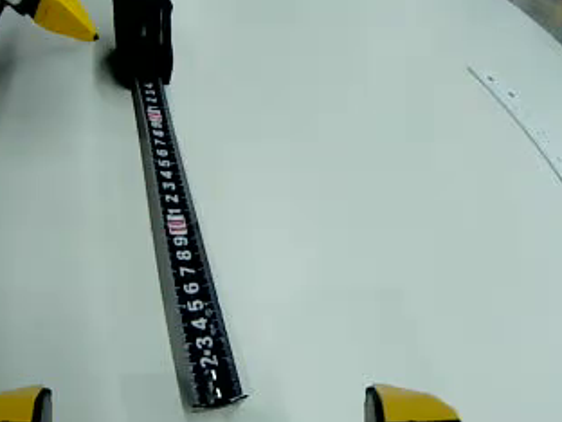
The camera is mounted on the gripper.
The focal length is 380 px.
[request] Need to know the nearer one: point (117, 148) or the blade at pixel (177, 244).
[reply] blade at pixel (177, 244)
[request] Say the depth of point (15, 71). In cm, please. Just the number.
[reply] 29
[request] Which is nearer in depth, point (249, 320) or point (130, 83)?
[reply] point (249, 320)
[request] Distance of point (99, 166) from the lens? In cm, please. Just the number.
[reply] 24
